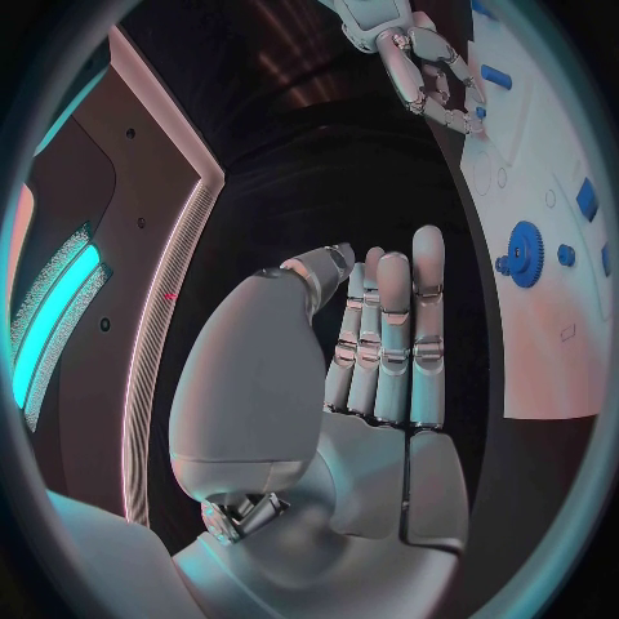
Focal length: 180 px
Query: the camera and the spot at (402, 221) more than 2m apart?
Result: No.
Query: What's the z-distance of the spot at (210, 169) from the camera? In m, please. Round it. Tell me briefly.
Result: Seen from the camera, the spot at (210, 169) lies at a depth of 1.38m.
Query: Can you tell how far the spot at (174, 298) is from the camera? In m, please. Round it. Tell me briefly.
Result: The distance from the camera to the spot at (174, 298) is 1.10m.
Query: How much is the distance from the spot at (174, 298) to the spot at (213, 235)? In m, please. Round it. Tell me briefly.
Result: As the crow flies, the spot at (174, 298) to the spot at (213, 235) is 0.50m.
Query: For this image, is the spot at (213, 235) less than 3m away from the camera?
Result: Yes.
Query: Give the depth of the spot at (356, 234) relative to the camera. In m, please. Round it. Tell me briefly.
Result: The spot at (356, 234) is at a depth of 0.69m.
